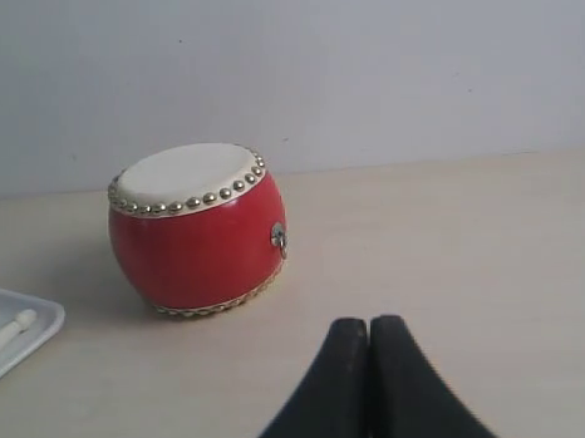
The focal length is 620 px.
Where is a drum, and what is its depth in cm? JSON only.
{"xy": [198, 230], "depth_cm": 45.2}
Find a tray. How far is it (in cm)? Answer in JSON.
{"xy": [50, 321], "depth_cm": 50.2}
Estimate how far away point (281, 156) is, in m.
0.73
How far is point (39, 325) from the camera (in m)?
0.50
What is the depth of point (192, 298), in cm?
47.7
